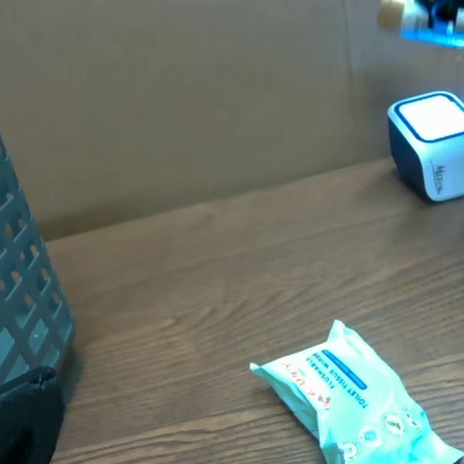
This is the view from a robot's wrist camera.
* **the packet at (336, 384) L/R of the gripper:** Right.
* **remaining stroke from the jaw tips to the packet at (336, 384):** 125 mm.
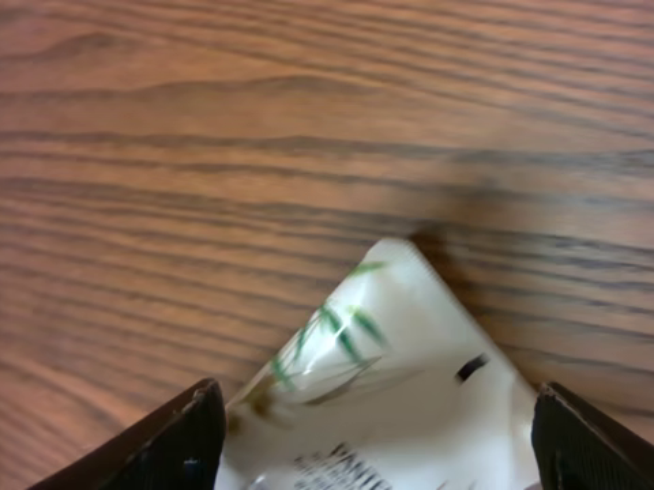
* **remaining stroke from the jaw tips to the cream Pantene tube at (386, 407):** 5 mm.
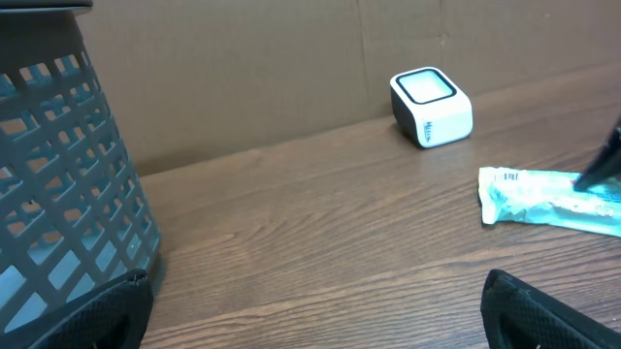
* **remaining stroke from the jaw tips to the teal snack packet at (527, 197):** 198 mm.
